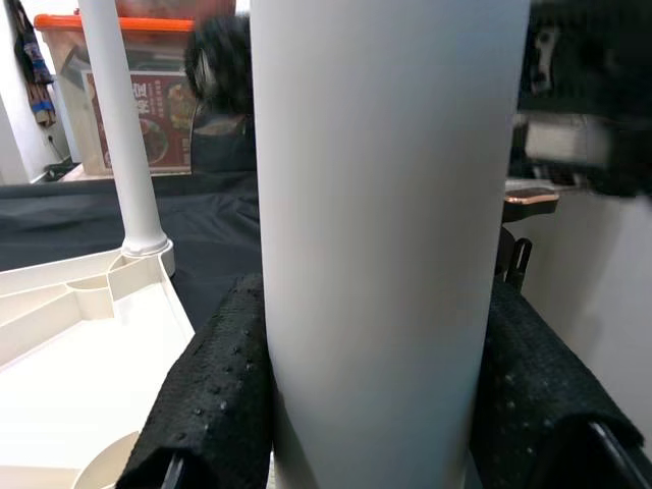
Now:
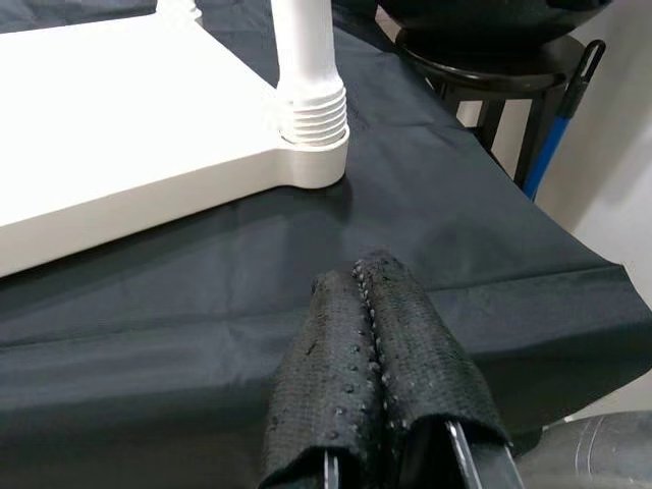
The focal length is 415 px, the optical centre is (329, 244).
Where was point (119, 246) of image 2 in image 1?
out of view
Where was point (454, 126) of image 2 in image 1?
hidden
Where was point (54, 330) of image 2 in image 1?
out of view
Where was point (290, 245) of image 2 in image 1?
out of view
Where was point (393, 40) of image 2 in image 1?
hidden
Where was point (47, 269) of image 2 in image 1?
out of view
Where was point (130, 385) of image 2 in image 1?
out of view
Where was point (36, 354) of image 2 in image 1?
out of view
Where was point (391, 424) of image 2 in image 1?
on the gripper
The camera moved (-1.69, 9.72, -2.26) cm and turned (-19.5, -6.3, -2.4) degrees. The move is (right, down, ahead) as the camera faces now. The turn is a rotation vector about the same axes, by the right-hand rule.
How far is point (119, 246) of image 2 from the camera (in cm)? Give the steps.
In image 1: out of view, so can't triangulate
Depth by eye ≈ 28.4 cm
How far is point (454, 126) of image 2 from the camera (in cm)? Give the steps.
In image 1: hidden, so can't triangulate
Depth by eye ≈ 41.4 cm
